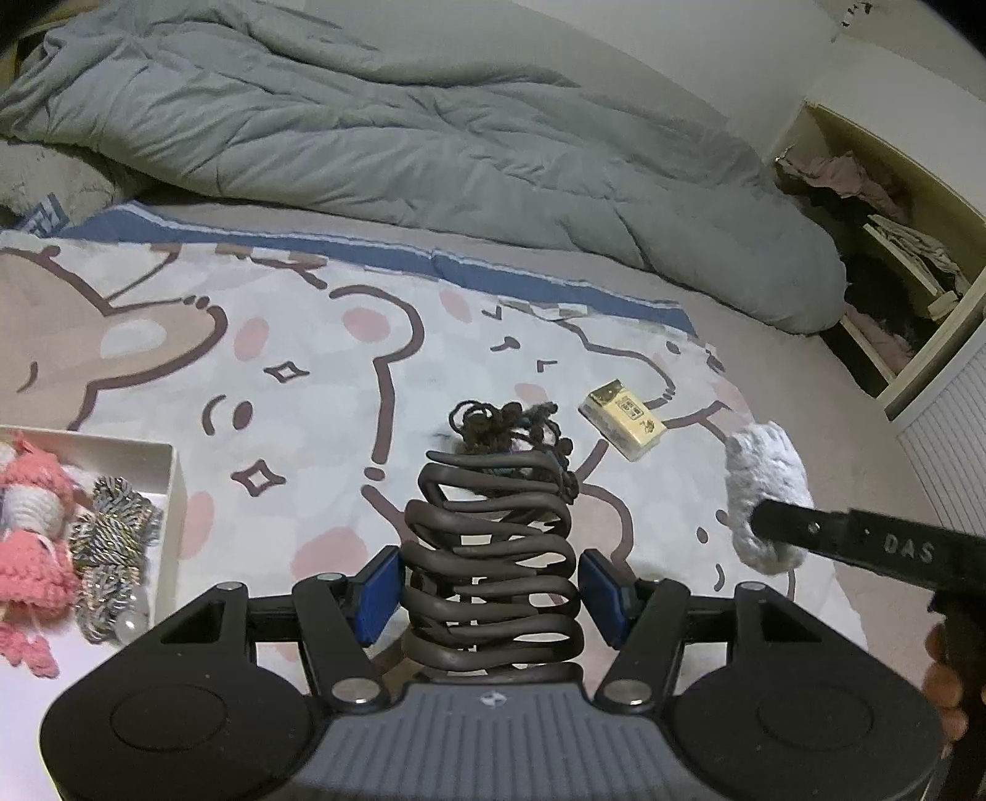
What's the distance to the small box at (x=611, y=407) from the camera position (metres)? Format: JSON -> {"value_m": 0.414}
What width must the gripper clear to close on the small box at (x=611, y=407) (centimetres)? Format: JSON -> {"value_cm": 7.4}
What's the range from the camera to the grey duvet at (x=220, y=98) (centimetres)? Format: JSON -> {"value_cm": 39.4}
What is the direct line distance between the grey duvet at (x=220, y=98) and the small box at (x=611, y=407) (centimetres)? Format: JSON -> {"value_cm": 63.5}
